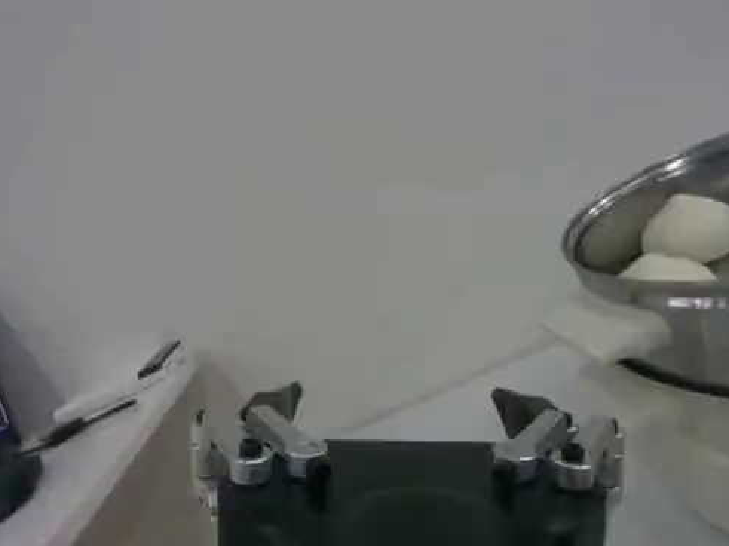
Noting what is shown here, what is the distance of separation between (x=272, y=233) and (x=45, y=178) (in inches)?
12.35

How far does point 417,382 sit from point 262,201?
1.081 feet

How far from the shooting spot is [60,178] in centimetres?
66.5

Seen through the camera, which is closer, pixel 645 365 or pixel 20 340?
pixel 645 365

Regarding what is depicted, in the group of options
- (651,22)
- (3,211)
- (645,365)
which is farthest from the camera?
(3,211)

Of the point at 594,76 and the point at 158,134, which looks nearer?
the point at 594,76

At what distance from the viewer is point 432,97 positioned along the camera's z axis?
2.009 ft

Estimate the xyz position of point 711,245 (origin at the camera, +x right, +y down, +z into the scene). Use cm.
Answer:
(29.0, -2.3, 39.8)

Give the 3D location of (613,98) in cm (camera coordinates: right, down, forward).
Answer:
(31.1, -21.7, 60.1)

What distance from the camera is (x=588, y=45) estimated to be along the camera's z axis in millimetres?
586

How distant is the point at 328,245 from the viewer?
661 millimetres

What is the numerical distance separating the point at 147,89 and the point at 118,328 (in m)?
0.330

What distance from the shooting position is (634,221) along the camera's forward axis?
446mm

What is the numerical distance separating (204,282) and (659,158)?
624 millimetres

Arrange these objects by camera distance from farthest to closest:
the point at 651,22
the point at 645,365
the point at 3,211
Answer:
the point at 3,211 → the point at 651,22 → the point at 645,365

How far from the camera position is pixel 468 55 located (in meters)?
0.599

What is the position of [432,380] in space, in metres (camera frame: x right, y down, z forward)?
(0.097, 0.153, 0.691)

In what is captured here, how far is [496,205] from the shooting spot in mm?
638

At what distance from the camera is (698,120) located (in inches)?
23.54

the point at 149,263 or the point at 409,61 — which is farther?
the point at 149,263

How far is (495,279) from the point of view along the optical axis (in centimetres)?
66.0

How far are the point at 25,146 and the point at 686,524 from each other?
0.842 meters

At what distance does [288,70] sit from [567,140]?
363mm
